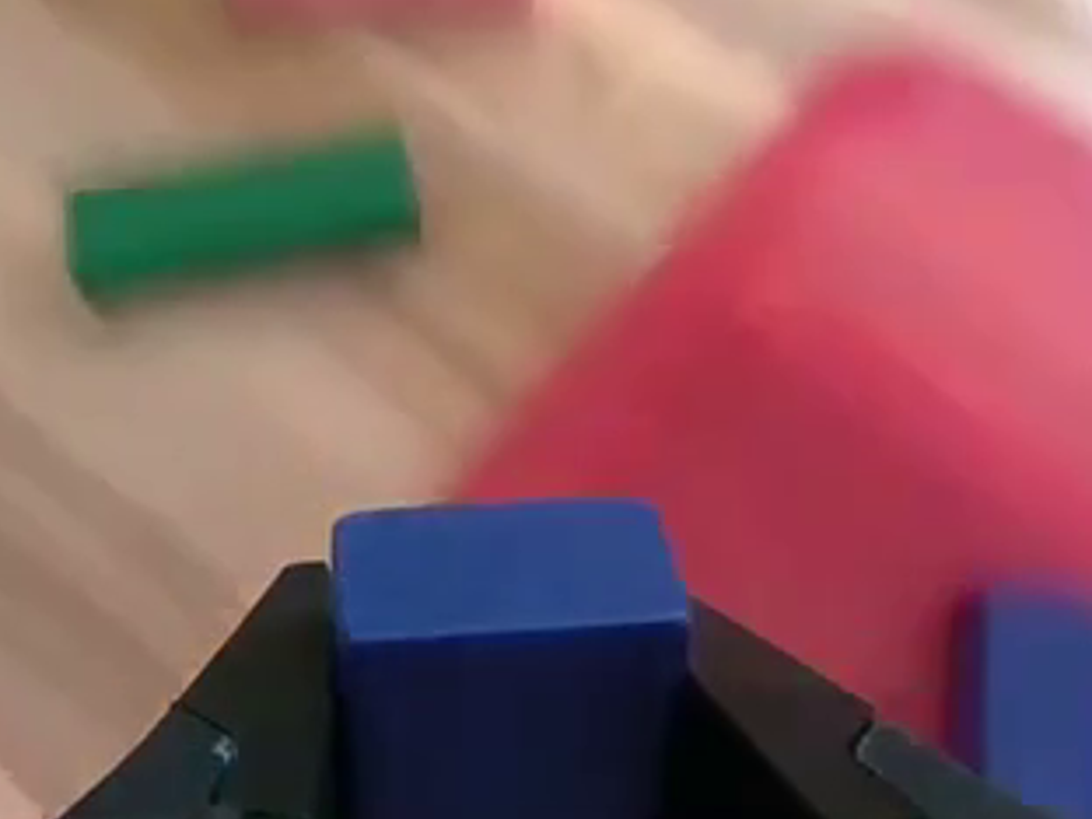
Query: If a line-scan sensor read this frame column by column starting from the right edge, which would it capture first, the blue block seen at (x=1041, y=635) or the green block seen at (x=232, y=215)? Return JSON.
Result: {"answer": "the blue block"}
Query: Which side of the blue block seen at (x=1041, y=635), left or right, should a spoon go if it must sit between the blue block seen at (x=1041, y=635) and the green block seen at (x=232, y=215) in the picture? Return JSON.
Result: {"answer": "left"}
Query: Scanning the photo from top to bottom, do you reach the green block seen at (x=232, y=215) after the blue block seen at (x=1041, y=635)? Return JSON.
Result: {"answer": "no"}
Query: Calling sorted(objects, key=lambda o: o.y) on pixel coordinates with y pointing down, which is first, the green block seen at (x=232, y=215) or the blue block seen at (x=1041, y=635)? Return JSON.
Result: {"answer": "the green block"}
